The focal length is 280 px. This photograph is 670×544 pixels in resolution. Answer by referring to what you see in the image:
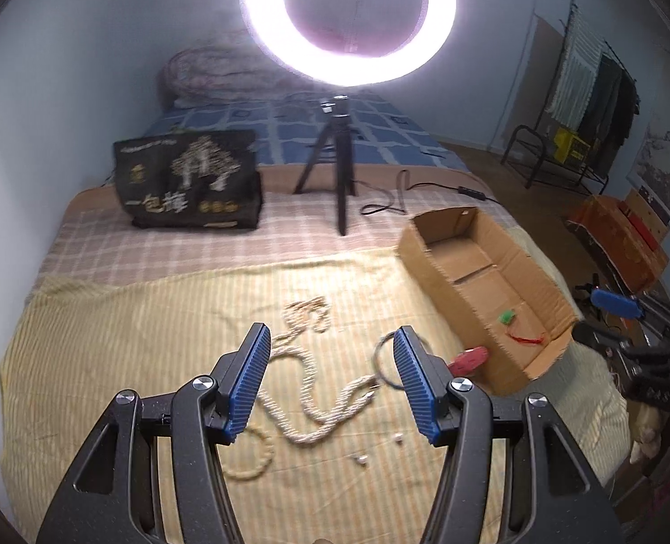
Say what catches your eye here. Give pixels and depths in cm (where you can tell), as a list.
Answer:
- dark ring bangle (380, 358)
- black printed bag (191, 184): 32.7 cm
- black cable (472, 193)
- cardboard box (445, 291): 29.7 cm
- cream pearl rope necklace (308, 382)
- tripod (340, 189): 38.9 cm

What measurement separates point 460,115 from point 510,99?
1.627 ft

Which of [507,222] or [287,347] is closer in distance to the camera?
[287,347]

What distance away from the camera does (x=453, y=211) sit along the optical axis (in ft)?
1.273

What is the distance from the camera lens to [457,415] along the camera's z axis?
0.224 feet

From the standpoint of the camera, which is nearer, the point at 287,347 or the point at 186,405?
the point at 186,405

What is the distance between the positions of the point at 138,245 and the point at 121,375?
0.204 metres

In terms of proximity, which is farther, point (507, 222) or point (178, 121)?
point (178, 121)

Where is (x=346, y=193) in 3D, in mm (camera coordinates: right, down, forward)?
(17, -116, 395)

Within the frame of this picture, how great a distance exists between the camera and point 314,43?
238 mm

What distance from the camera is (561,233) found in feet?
3.915

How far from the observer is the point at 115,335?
24.0 cm

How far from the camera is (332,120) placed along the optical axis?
0.331 meters

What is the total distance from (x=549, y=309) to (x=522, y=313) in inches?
1.82

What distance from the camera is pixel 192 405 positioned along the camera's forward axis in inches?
2.52

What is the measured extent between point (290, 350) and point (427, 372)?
0.687 feet

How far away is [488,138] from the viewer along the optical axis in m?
1.734

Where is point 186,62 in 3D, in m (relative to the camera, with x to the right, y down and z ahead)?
(-0.526, -0.739, 0.654)
